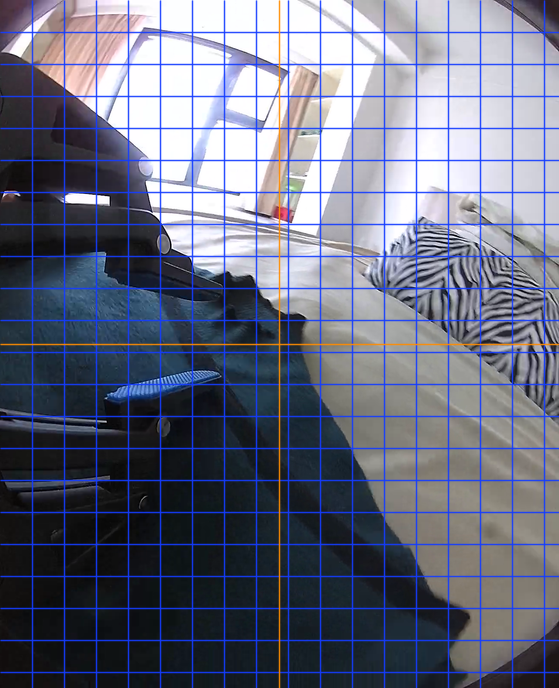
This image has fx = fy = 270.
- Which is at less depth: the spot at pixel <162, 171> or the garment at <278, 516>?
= garment at <278, 516>
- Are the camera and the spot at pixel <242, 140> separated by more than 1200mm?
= Yes
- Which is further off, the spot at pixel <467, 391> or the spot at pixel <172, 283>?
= spot at pixel <467, 391>
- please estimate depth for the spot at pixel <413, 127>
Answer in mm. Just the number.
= 1657
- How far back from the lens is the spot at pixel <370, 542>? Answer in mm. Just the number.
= 81
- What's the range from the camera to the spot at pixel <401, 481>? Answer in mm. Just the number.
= 125
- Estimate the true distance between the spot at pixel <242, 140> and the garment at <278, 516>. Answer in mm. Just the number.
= 3099
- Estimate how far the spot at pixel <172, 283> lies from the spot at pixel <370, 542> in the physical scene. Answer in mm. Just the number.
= 126
